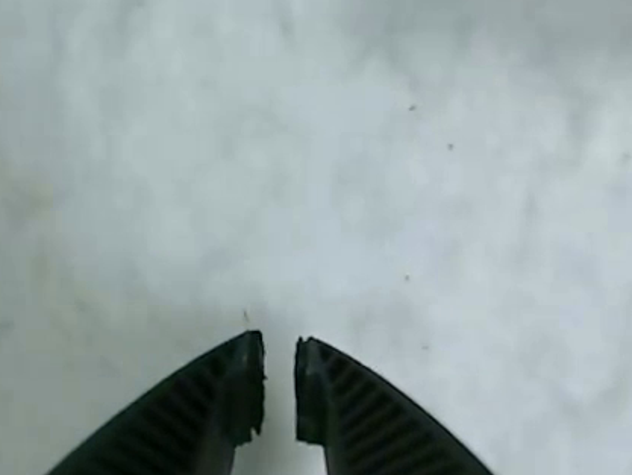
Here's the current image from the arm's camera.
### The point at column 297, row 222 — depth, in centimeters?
16

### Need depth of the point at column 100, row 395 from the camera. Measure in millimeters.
153

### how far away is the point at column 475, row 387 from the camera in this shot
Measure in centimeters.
16

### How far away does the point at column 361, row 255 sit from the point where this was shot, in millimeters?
162

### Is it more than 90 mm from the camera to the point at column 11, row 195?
yes

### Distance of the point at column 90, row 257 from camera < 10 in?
yes

